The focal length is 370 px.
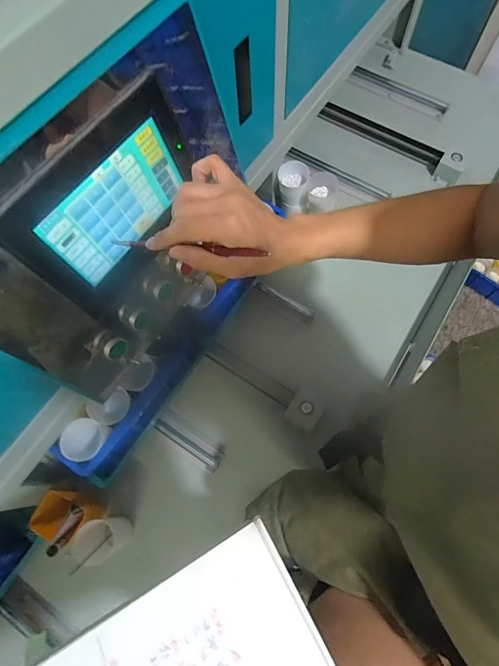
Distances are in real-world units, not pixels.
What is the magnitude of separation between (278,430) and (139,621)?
0.49 meters

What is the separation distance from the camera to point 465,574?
0.23m

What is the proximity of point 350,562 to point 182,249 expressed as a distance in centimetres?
32.9

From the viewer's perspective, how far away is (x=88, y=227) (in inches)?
13.74

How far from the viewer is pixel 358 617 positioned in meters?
0.31

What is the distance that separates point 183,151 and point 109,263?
142mm

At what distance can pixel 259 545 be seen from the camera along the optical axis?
11.15 inches

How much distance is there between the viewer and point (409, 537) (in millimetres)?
278

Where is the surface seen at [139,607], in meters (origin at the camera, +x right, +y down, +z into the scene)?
(-0.071, 0.179, 0.247)

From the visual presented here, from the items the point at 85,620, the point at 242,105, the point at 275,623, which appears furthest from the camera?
the point at 85,620

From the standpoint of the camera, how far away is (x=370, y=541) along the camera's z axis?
35.2cm

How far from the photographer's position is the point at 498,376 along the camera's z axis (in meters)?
0.22

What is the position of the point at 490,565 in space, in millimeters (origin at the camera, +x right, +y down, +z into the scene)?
(145, 139, 213)

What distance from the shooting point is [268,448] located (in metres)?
0.72

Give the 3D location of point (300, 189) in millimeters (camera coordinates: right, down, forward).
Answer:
(105, -292, 738)

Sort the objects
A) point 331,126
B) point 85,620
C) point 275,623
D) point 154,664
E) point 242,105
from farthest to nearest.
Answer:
point 331,126 → point 85,620 → point 242,105 → point 275,623 → point 154,664

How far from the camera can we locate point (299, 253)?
0.35 meters

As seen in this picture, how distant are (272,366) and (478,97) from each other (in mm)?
956

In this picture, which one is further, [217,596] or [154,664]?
[217,596]

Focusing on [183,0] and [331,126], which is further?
[331,126]

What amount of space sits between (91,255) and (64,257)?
0.03m

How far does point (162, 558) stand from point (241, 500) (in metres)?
0.17
